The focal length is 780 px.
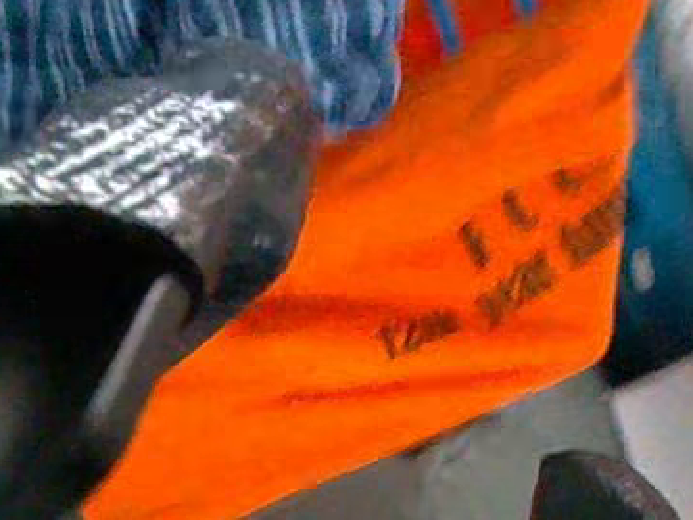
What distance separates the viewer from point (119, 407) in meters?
0.058

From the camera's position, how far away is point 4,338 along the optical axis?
55mm

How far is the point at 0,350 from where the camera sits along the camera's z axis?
5.4 cm

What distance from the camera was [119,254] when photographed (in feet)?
0.216

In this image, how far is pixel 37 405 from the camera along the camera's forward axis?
0.054 m
